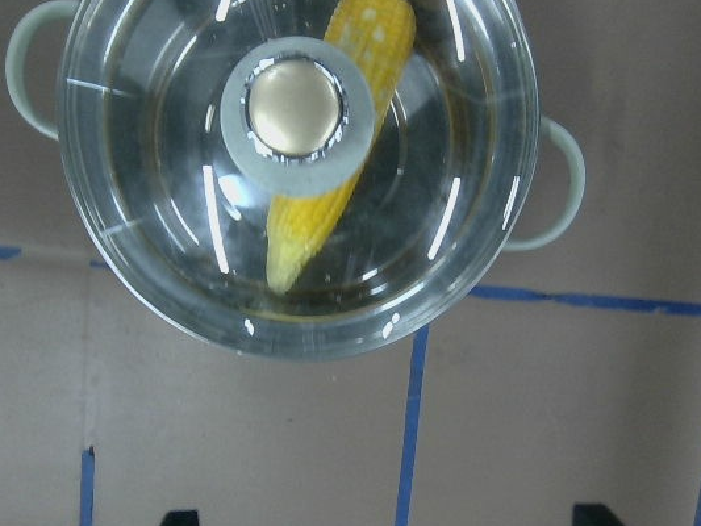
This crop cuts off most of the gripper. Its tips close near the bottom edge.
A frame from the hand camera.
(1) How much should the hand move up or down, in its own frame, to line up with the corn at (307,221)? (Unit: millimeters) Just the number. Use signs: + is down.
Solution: -81
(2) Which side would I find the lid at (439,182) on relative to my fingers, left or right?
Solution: right
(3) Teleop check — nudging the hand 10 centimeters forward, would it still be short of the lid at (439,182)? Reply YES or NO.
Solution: YES
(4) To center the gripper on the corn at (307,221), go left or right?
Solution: left
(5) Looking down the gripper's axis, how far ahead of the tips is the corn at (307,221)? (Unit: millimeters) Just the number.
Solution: 210
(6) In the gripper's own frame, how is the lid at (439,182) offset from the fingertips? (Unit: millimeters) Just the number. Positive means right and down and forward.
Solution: [53, -106, 240]
